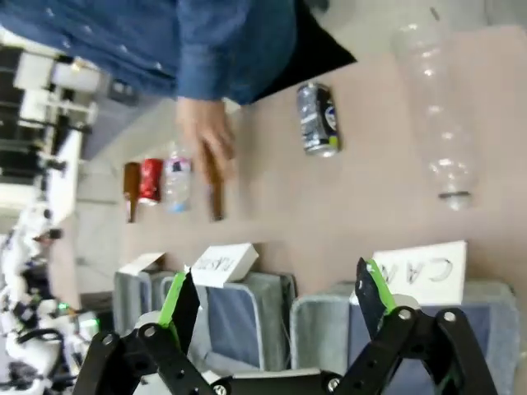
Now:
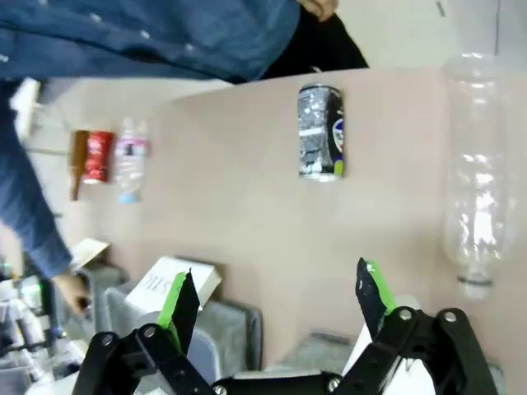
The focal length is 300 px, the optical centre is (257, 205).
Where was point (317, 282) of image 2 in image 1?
[333, 236]
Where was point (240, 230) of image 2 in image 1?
[270, 211]
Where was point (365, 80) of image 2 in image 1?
[347, 74]
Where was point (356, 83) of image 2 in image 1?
[339, 79]
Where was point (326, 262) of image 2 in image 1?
[338, 218]
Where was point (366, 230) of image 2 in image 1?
[364, 185]
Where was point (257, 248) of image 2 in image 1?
[285, 221]
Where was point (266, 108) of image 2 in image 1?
[279, 113]
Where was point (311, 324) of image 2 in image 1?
[334, 274]
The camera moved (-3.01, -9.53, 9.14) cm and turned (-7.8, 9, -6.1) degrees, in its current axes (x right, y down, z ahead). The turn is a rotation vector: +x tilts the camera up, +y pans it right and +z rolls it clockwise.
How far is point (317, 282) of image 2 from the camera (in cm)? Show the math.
Same point in image 1: (333, 236)
Lens distortion: small
Without the rotation = (333, 236) rotated by (7.8, -9, 6.1) degrees = (283, 200)
Shift in y = 200 − 282 = -82 px
Pixels from centre = 200 − 205 = -5 px
Depth = (focal length × move down − pixels from centre × move ahead) / shift = (300 × (-9.53) − (-5) × 9.14) / (-82) = (-2859 − (-45.7)) / (-82) = -2813.3 / (-82) = 34.3 cm
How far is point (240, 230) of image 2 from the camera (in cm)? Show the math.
Same point in image 1: (270, 211)
Lens distortion: small
Without the rotation = (270, 211) rotated by (7.8, -9, 6.1) degrees = (224, 169)
Shift in y = 169 − 230 = -61 px
Pixels from centre = 169 − 205 = -36 px
Depth = (focal length × move down − pixels from centre × move ahead) / shift = (300 × (-9.53) − (-36) × 9.14) / (-61) = (-2859 − (-329.04)) / (-61) = -2529.96 / (-61) = 41.5 cm
